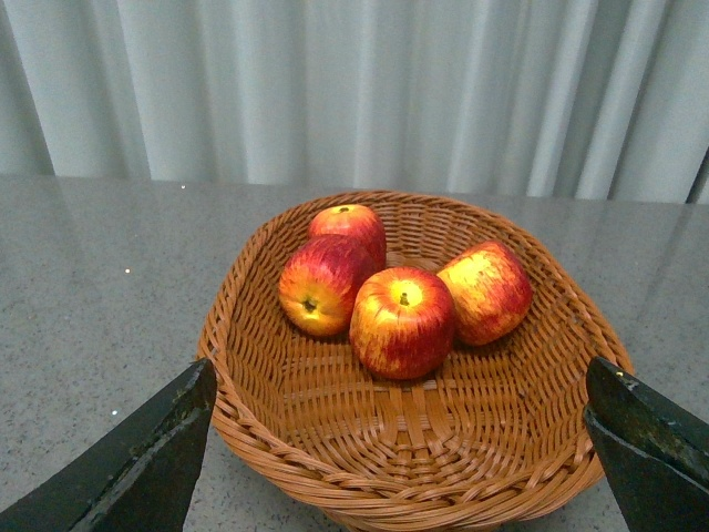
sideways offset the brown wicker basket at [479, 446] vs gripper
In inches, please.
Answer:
2.4 inches to the right
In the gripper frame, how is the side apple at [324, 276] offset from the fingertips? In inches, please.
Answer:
1.1 inches to the left, 3.2 inches down, 7.1 inches forward
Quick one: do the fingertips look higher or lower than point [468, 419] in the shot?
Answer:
higher
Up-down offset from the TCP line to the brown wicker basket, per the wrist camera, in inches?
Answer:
5.5 inches down
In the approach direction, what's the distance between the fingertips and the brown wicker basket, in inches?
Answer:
3.5 inches
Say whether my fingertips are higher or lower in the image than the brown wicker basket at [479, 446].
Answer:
higher
